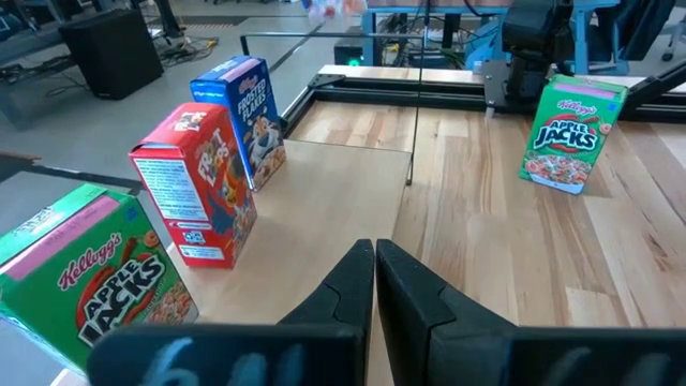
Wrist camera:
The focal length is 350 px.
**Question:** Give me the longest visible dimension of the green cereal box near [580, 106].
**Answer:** around 12.6 centimetres

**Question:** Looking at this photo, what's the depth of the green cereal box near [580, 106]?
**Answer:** 35.8 centimetres, roughly.

